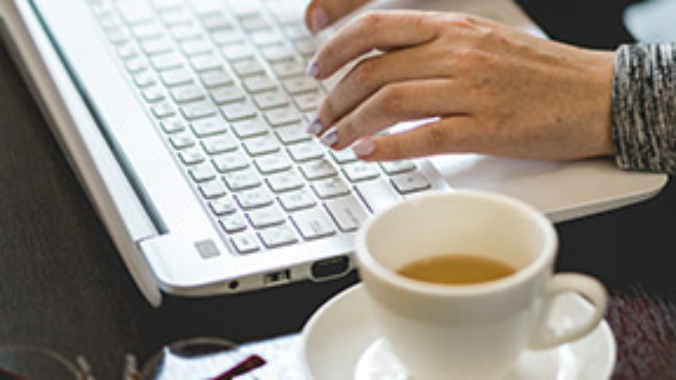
> What is the true length of the cup handle, not its size in pixels?
About 4.1 cm
> Please report the distance between the lens and the cup handle.
About 92.1 cm
> Looking at the cup handle, how wide is it?
About 2.8 cm
> Give me the direct distance from the laptop keyboard at <235, 95> to the cup handle at <573, 329>.
About 30.6 cm
